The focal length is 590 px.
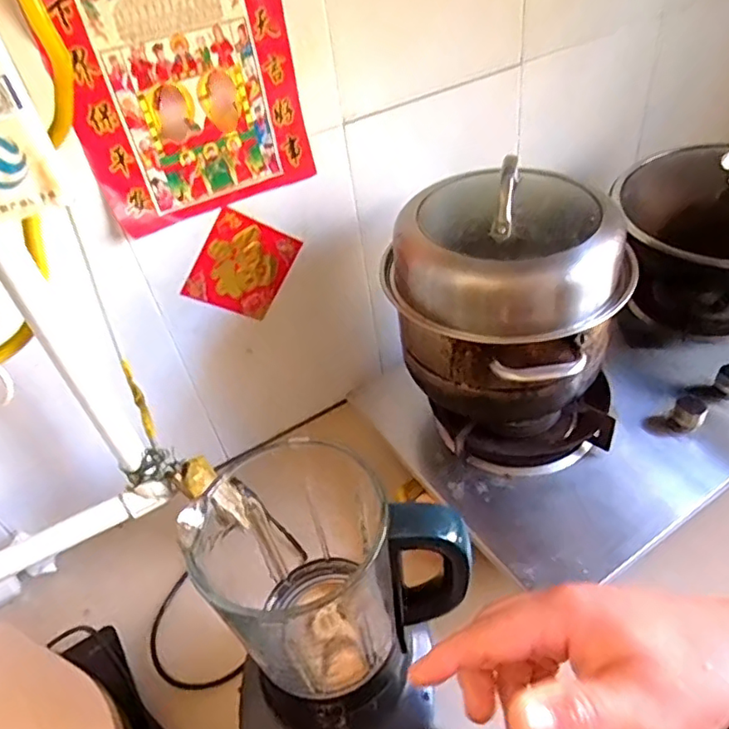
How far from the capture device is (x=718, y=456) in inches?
35.96

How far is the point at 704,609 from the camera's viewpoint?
280 millimetres

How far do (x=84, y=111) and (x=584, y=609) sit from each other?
628 millimetres

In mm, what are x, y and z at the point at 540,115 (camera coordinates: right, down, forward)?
(375, -524, 1243)

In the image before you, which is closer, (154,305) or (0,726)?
(0,726)

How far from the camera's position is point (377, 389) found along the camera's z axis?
1004 millimetres

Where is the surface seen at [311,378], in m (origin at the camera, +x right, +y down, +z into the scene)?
(-0.083, 0.023, 0.949)

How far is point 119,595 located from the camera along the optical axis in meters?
0.804

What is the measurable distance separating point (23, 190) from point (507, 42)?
2.281ft

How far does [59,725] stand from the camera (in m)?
0.534

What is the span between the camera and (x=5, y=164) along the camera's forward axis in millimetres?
341

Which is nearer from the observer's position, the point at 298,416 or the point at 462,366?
the point at 462,366

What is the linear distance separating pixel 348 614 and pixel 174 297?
45.8 centimetres

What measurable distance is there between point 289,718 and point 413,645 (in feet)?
0.428

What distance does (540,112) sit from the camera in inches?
48.85

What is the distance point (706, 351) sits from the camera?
0.901 meters

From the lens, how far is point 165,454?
728mm

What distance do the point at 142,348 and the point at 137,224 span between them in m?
0.166

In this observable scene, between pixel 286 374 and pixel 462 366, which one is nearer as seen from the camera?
pixel 462 366

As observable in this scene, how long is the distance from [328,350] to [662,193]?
58.8 centimetres

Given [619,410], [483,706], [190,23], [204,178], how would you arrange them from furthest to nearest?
[619,410] > [204,178] > [190,23] > [483,706]

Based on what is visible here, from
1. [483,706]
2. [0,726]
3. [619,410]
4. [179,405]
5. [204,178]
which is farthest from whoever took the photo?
[619,410]

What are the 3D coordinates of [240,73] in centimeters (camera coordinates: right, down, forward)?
(-13.6, -32.1, 66.5)
